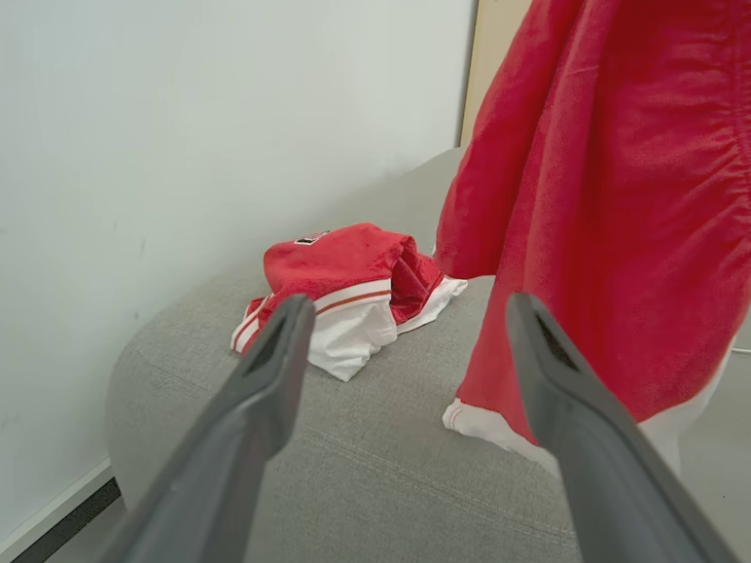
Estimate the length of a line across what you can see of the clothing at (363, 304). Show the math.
Real size ≈ 16.7 cm
Edges: (265, 277), (428, 322)
Apparent size = √((428 - 265)² + (322 - 277)²) = 169 px
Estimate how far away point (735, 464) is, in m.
0.818
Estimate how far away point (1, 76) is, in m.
0.429
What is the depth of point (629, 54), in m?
0.195
